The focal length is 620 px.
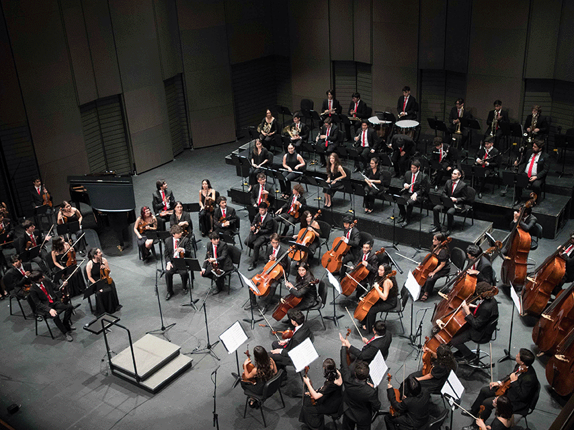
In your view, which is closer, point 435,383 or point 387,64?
point 435,383

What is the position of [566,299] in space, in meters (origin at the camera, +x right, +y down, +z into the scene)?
(3.87, 1.17, 8.62)

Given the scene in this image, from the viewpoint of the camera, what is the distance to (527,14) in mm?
15002

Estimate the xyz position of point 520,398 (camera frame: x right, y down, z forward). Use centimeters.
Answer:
(291, 229, 774)

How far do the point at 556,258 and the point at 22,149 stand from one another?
1211 centimetres

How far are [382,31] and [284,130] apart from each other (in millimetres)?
3982

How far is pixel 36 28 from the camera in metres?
14.4

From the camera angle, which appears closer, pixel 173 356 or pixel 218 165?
pixel 173 356

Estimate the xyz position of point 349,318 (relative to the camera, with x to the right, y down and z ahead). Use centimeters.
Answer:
(111, 183, 1085)

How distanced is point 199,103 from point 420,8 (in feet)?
23.3

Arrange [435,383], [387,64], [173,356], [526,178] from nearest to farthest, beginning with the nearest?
[435,383], [173,356], [526,178], [387,64]

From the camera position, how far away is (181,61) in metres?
18.4

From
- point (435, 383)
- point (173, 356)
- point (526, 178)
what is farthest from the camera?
point (526, 178)

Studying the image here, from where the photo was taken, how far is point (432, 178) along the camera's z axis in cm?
1441

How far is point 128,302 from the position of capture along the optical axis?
11692 millimetres

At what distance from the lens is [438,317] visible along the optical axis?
9.52m

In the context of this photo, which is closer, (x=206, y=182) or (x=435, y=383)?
(x=435, y=383)

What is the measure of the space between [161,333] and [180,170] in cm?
806

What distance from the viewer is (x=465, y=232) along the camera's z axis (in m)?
12.8

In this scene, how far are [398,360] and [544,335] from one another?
2.17 meters

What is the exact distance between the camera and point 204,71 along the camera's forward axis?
18.8 metres

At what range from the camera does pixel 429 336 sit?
382 inches

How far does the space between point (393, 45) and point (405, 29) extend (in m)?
0.58
